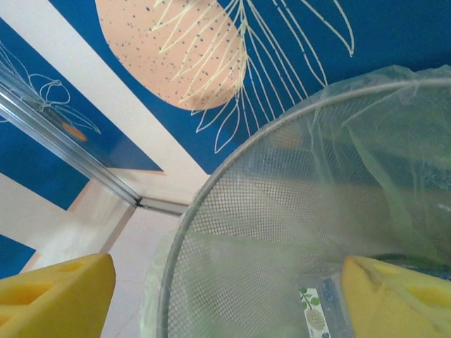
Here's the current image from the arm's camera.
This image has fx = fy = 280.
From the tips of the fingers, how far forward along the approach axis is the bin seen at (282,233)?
0.15m ahead.
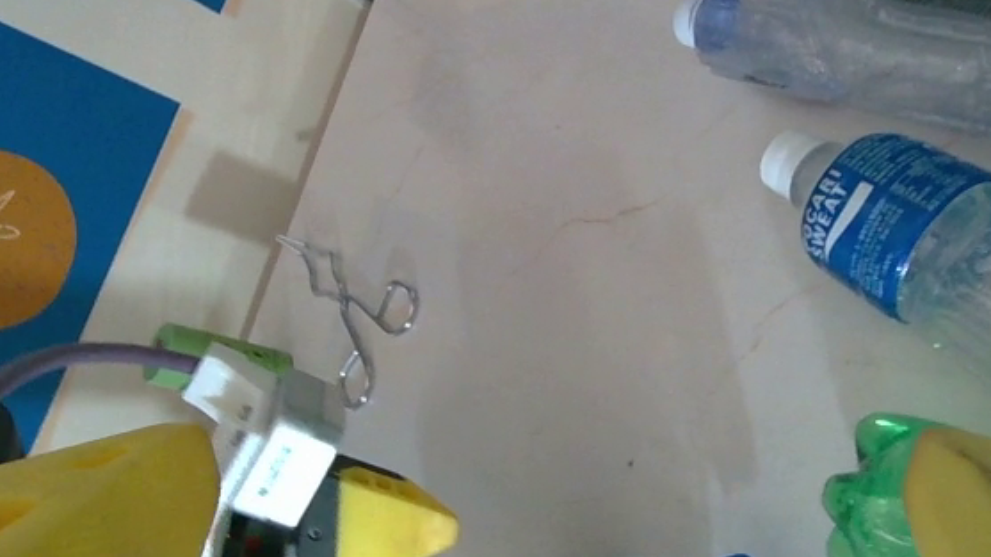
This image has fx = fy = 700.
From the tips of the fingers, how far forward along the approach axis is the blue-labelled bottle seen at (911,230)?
0.14m ahead.
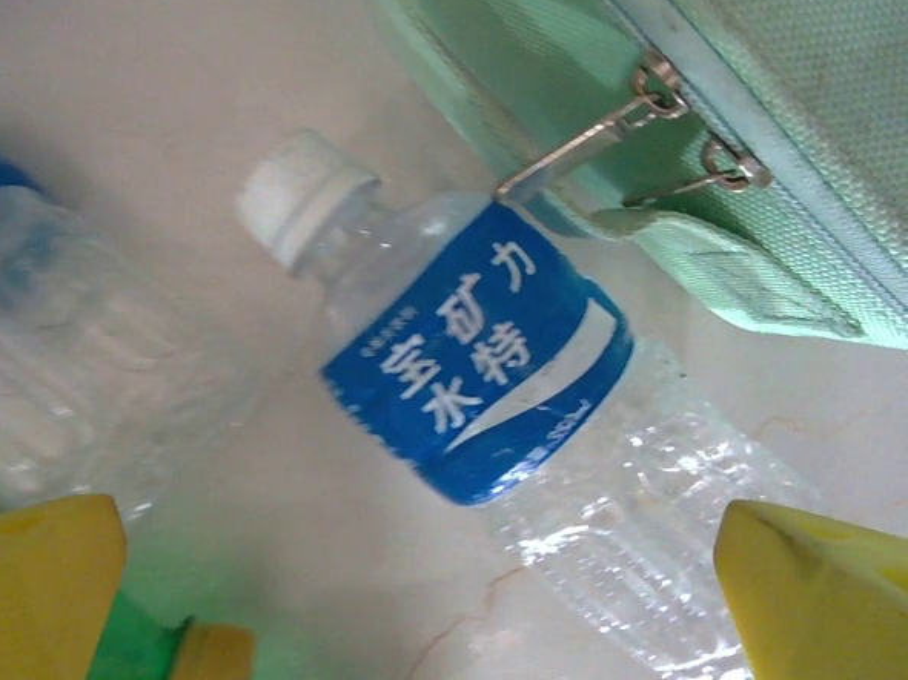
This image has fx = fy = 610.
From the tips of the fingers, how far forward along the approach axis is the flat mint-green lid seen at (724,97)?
0.03m ahead.
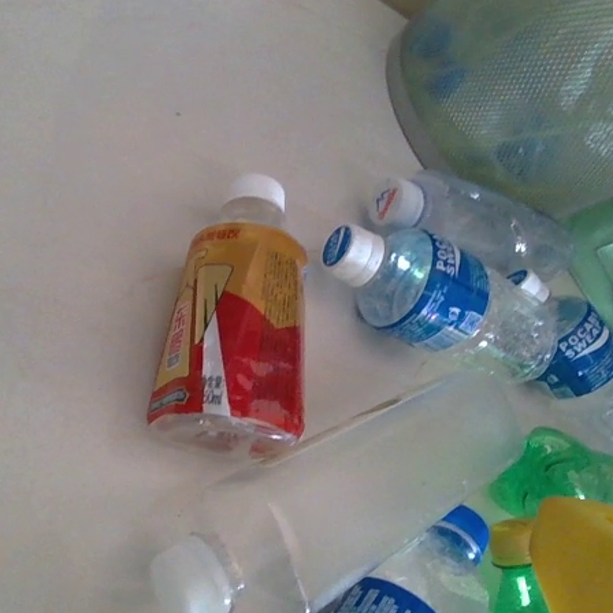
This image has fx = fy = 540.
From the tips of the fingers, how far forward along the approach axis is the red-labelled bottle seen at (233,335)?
0.12m ahead.
